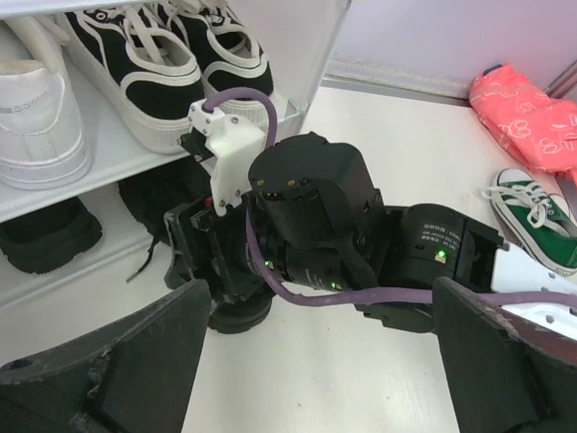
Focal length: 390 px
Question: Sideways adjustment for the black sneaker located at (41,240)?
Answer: left by 27.8 cm

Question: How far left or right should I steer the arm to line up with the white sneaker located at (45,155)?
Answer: left by 21.0 cm

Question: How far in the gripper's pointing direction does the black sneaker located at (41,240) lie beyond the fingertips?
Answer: about 16.0 cm

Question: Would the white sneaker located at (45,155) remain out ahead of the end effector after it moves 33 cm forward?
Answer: no

